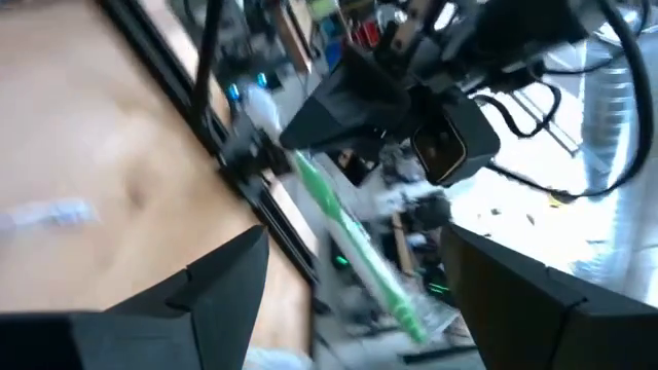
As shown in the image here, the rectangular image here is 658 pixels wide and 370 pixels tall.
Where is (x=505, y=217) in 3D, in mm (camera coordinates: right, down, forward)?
(2319, 453, 4328)

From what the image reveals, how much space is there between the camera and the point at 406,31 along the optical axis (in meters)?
0.21

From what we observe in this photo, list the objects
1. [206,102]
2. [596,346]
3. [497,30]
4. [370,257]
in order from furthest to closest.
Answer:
[206,102], [497,30], [370,257], [596,346]

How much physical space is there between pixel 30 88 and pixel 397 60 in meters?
0.36

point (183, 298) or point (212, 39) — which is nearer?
point (183, 298)

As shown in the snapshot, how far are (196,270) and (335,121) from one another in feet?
0.52

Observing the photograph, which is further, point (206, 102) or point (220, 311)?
point (206, 102)

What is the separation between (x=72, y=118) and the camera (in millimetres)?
365

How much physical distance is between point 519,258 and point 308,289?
0.79 m

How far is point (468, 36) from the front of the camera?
220 millimetres

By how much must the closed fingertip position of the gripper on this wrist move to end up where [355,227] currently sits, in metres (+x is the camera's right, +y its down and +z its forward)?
(0.005, 0.007, 0.082)

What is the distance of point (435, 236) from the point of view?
409.0 cm

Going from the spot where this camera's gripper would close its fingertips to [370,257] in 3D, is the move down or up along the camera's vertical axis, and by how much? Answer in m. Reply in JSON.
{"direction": "down", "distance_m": 0.022}

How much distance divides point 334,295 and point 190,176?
10.805 feet

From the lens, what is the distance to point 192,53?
2.104ft

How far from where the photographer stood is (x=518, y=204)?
14.114 ft

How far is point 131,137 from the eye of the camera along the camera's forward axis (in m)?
0.44

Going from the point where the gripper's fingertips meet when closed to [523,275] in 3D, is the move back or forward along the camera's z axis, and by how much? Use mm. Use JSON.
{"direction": "back", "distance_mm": 39}

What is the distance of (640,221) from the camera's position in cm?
334.7

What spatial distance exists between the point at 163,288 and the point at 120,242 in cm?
37.0

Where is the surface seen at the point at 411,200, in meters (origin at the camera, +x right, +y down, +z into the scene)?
(1.147, 0.249, 4.542)

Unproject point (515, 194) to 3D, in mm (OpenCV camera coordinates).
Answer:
(2466, 159, 4350)

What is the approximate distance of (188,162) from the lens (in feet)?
1.75

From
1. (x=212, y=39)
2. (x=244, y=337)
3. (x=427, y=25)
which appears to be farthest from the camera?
(x=212, y=39)

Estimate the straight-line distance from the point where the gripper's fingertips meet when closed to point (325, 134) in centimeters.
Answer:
11.6

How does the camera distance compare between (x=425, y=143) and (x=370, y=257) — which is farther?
(x=425, y=143)

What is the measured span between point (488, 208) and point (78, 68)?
4.76 metres
